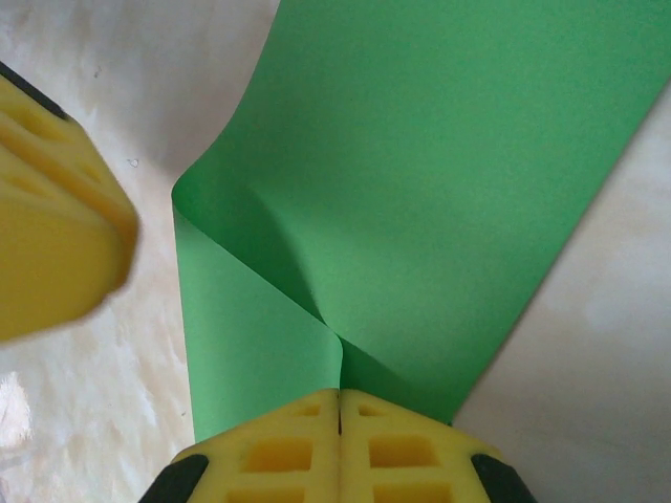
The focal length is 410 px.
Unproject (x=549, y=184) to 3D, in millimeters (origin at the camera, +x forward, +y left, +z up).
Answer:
(76, -40, 13)

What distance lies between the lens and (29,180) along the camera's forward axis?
0.183 feet

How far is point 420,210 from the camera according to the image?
9.0 cm

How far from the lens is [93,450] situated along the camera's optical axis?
0.155m

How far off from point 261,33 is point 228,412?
111mm

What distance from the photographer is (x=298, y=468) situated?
0.238 feet

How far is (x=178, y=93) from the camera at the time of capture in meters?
0.144

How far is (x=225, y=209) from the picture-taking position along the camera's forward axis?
0.124m

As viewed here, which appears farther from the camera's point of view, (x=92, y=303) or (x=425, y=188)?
(x=425, y=188)

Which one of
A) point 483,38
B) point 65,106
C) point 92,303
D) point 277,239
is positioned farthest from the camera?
point 65,106

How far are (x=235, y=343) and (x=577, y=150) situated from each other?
0.306 ft

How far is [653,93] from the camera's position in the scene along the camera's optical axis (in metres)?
0.068

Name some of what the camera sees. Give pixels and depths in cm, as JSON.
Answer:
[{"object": "bench", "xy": [608, 347], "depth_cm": 6.9}]

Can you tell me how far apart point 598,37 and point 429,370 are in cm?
7.0

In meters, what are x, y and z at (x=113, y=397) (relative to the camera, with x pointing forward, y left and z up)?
(0.150, 0.082, -0.052)

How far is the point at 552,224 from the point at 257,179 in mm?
77

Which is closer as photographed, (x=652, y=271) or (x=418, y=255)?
(x=652, y=271)

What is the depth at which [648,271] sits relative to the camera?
2.63 inches
